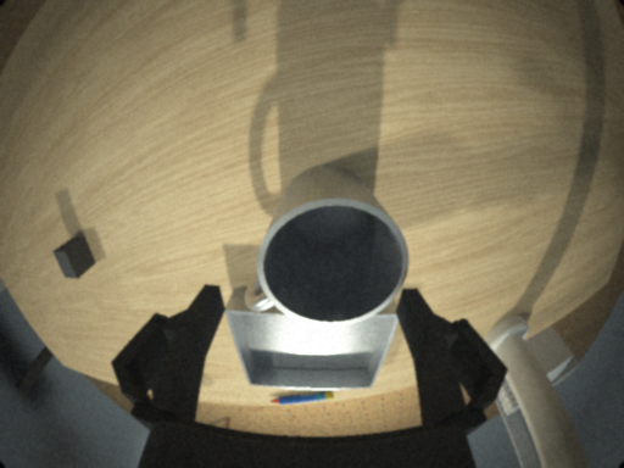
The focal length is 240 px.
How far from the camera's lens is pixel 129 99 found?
144 mm

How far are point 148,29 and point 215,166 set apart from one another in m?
0.149

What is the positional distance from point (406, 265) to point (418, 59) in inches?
5.97

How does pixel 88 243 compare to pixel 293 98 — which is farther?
pixel 88 243

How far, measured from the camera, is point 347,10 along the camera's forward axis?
0.119 metres

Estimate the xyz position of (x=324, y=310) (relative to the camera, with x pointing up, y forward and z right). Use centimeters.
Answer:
(-4.3, 13.2, 0.7)

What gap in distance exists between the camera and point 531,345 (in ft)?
2.801

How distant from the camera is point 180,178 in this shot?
0.177 meters

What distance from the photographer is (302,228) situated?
0.623ft

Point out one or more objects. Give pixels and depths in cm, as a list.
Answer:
- marker [304, 397]: 30.4 cm
- mug [329, 251]: 19.4 cm
- cube [74, 257]: 18.4 cm
- tray [308, 347]: 25.5 cm

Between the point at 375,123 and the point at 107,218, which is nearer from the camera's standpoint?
the point at 375,123

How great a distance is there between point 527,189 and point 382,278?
196 mm

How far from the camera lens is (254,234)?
0.649 feet

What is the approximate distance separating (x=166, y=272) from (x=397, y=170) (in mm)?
242

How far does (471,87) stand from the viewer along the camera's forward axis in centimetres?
13.8

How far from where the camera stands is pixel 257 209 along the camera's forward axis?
0.188 meters

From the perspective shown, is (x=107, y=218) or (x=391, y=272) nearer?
(x=391, y=272)

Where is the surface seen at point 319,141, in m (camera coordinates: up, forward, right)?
(0.067, 0.165, 0.006)
